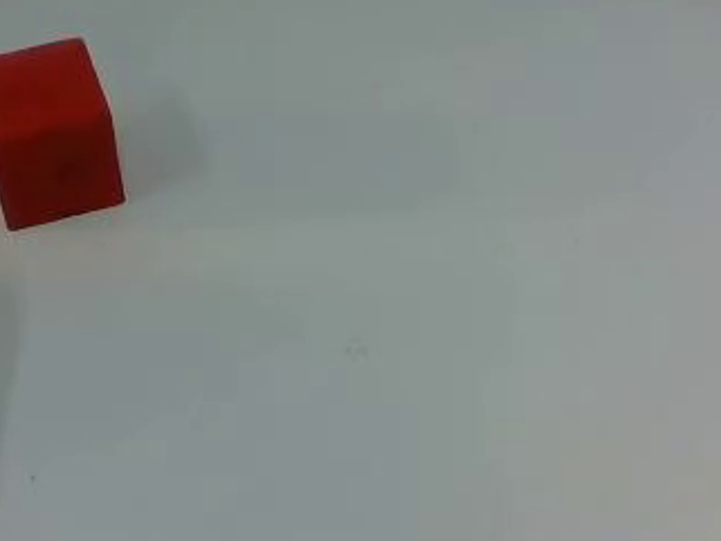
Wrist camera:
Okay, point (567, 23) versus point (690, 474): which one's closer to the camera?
Point (690, 474).
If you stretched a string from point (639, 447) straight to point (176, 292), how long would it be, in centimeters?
17.7 cm.
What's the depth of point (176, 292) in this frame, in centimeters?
51.6 cm.
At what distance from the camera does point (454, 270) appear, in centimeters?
52.6 cm.
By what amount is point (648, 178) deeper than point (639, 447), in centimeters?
8.9 cm.
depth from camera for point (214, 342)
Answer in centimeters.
50.0 cm.
